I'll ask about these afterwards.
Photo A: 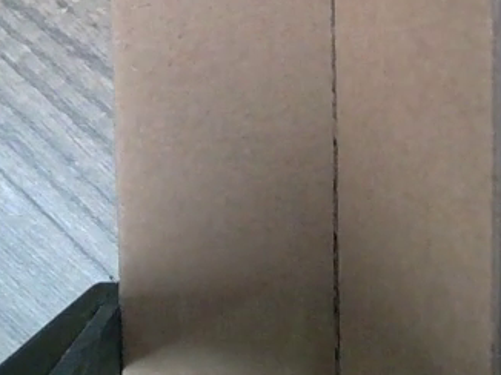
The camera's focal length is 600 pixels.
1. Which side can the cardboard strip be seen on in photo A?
right
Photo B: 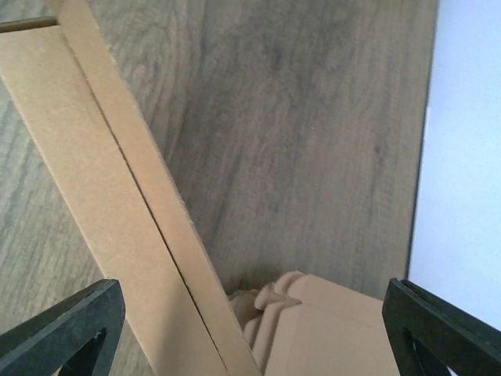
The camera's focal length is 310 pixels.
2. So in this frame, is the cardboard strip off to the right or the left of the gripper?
left
